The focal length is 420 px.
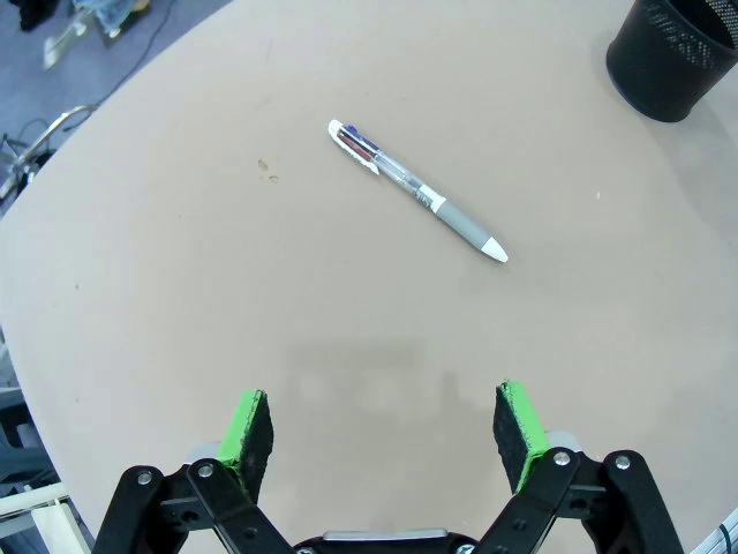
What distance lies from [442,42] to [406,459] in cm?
28.1

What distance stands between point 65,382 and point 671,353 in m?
0.455

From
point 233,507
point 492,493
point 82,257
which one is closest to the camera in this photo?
point 233,507

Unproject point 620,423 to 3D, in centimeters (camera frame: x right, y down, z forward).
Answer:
(15.8, 8.8, 21.8)

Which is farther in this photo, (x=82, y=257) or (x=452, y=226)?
(x=82, y=257)

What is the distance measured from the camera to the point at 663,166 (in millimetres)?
230

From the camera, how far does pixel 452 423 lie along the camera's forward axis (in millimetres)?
235

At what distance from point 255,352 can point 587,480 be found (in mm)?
210

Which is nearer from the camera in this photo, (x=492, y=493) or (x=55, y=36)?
(x=492, y=493)

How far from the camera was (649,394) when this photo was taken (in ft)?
0.713

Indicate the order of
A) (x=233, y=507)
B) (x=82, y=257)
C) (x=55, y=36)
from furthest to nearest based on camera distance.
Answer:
(x=55, y=36) → (x=82, y=257) → (x=233, y=507)

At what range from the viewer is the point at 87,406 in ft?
0.891

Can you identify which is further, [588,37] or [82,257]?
[82,257]

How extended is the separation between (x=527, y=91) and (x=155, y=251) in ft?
0.931

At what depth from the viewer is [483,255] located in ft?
0.795

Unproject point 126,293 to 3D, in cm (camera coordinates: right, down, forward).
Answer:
(-18.0, 0.8, 27.4)

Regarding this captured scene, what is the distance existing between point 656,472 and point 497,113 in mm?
263

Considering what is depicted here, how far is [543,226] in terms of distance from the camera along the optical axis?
0.239 metres

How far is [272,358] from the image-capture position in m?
0.254

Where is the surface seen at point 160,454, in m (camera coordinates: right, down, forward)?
(-0.150, 0.123, 0.258)

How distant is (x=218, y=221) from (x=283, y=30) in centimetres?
15.9

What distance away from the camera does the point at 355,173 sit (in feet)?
0.850

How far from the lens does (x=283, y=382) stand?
251 millimetres
